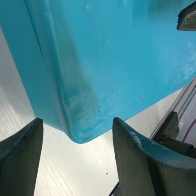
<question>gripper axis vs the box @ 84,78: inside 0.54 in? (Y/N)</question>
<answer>N</answer>
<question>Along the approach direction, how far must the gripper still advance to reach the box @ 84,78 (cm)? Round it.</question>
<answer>The along-axis distance from the fingertips to the box @ 84,78 works out to 2 cm.</answer>
